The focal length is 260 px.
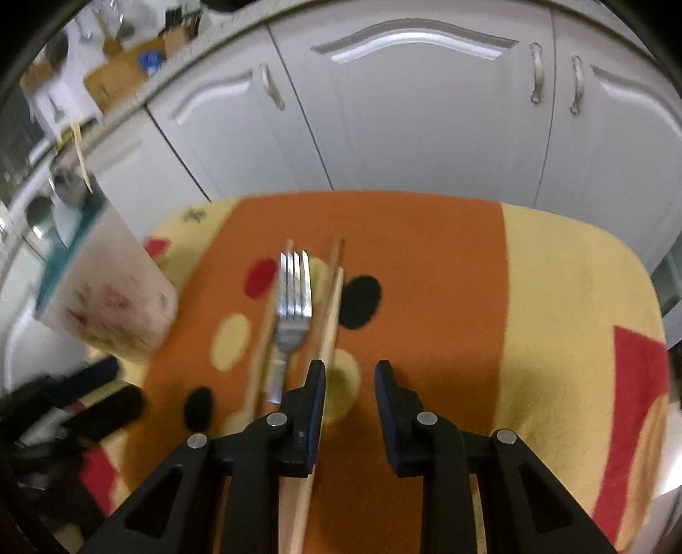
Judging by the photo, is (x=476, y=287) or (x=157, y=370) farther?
(x=157, y=370)

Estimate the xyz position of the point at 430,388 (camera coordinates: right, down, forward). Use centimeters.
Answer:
(4.3, 4.3, 12.2)

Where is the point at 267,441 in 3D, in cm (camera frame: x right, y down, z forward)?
(-2.2, 4.1, 6.8)

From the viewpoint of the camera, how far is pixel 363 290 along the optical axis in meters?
0.16

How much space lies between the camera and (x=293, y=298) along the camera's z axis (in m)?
0.16

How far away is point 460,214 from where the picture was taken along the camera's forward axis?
0.17m

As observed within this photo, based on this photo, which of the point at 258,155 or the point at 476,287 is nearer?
the point at 476,287

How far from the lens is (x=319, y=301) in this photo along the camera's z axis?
0.539 ft

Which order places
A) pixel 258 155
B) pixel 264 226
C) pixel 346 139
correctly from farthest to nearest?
pixel 258 155 → pixel 346 139 → pixel 264 226

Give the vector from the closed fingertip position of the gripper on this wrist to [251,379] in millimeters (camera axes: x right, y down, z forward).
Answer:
(-57, 10, 18)

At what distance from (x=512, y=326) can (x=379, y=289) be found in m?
0.08

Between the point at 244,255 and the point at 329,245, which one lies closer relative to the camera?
the point at 329,245

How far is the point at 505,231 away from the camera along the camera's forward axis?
0.15 meters

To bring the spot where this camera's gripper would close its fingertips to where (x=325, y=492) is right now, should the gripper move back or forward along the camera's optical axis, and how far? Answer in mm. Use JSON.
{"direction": "back", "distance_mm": 23}

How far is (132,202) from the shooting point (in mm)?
489

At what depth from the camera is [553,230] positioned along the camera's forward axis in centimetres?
14.3

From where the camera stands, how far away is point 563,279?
4.93 inches

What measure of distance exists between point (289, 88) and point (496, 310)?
1.615ft

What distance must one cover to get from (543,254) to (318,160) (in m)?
0.49

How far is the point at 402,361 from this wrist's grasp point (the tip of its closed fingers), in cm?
3.0

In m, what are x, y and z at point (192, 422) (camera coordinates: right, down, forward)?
(-0.103, 0.082, 0.143)

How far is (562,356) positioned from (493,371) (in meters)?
0.05

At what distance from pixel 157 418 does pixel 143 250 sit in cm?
13.9

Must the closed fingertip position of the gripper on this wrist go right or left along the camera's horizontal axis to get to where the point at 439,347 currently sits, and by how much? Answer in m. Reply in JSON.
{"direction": "right", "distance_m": 0.050}

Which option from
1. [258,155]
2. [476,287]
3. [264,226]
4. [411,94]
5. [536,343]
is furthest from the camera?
[258,155]

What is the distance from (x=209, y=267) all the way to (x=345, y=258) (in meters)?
0.13

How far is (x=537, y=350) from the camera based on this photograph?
113 millimetres
